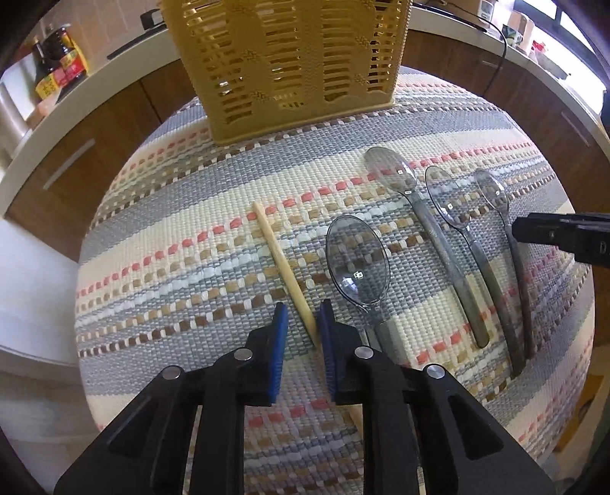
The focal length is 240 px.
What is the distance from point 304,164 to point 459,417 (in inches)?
6.99

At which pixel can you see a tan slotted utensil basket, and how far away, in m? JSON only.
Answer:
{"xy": [289, 64], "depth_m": 0.131}

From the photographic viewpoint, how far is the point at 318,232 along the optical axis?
0.486ft

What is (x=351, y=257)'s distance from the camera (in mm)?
140

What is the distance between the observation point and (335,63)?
0.139m

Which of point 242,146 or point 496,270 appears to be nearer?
point 496,270

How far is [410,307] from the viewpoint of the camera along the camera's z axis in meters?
0.127

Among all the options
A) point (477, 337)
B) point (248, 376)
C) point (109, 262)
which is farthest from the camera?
point (109, 262)

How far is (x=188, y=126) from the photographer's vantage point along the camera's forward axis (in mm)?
206

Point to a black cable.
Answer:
(504, 53)

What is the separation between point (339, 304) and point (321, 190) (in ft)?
0.259

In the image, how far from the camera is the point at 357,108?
18.8 cm

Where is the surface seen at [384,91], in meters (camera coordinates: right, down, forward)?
(0.076, -0.155, 0.177)

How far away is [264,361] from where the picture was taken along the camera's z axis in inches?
2.96

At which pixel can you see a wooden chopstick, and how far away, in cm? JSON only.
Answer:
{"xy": [284, 266], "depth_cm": 13.9}

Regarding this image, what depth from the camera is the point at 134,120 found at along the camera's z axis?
234mm

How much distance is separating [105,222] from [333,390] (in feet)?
0.797

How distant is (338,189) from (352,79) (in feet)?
0.343

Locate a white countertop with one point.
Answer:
(97, 76)

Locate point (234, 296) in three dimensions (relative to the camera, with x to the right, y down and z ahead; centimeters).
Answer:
(-4.3, 2.7, 13.6)

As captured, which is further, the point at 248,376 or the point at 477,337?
the point at 477,337

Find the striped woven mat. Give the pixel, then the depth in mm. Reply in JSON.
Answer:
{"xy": [183, 198], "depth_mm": 167}
